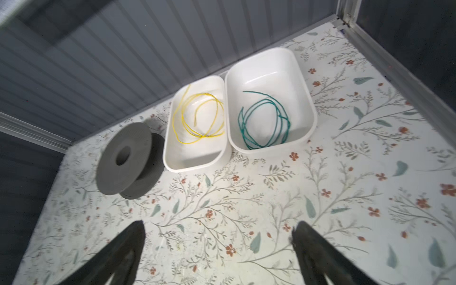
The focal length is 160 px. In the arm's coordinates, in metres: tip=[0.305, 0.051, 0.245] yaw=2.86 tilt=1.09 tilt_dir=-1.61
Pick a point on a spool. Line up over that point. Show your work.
Spool: at (130, 167)
Spot straight below the gripper: (275, 241)
Offset right in the image ≈ -0.320 m
Offset up in the image ≈ 0.158 m
Image right, in the arm's axes = (cos(yaw), sin(yaw)) = (cos(2.86), sin(2.86)) = (-0.961, 0.278)
Image up, in the arm's axes = (-sin(yaw), cos(yaw)) = (-0.278, -0.961)
Move = offset right × image right + offset up × image up = -0.320 × (-0.961, 0.278) + 0.158 × (-0.278, -0.961) = (0.264, -0.241) m
Target = tip + move = (0.305, 0.051) + (0.264, -0.241) = (0.569, -0.190) m
Length of the move = √(0.264² + (-0.241)²) = 0.357 m
Already lined up (within 0.02 m)? 0.357 ≥ 0.02, so no
